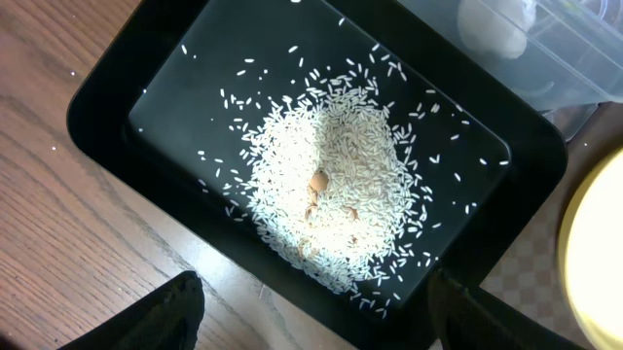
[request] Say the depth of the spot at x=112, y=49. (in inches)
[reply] about 7.4 in
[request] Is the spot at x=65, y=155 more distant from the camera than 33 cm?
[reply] no
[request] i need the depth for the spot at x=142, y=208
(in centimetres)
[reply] about 23.4 cm
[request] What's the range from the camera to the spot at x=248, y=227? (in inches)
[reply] about 9.1 in
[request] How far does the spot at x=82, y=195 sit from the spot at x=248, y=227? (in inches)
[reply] about 5.0 in
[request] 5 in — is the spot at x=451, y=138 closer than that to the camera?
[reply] no
